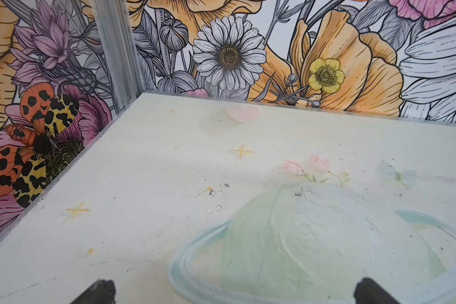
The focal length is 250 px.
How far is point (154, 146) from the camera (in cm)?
34.3
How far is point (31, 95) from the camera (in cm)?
30.9
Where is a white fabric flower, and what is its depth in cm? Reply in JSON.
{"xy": [230, 54], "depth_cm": 43.8}
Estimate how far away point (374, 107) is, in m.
0.440
